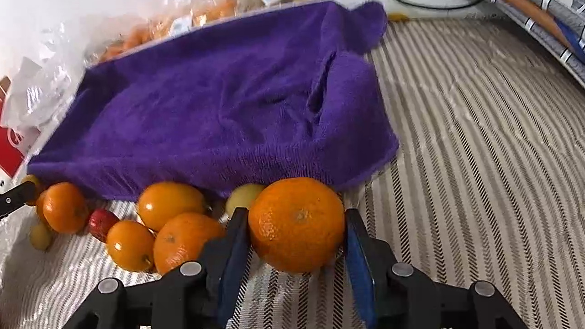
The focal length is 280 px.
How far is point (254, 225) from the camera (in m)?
0.103
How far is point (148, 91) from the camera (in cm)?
29.6
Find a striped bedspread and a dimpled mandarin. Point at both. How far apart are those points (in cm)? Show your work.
Striped bedspread: pixel (497, 177), depth ≈ 12.9 cm
Dimpled mandarin: pixel (297, 225), depth ≈ 9.8 cm
Difference in the image plane ≈ 11.4 cm
Depth difference = 12.9 − 9.8 = 3.1 cm
Straight-line distance = √(difference in the image plane² + depth difference²) = √(11.4² + 3.1²) = 11.8 cm
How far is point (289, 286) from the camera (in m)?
0.121
